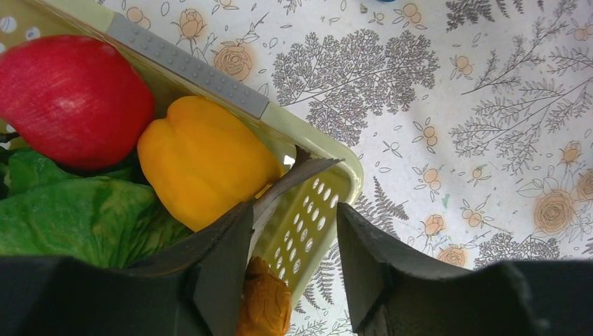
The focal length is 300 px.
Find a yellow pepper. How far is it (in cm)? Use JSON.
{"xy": [208, 164], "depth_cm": 16.0}
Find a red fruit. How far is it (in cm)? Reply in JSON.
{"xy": [77, 99], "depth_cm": 14.6}
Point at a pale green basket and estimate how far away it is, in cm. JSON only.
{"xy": [299, 234], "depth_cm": 19.1}
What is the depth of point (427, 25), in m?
0.233
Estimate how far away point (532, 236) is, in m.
0.274
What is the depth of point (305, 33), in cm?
22.3
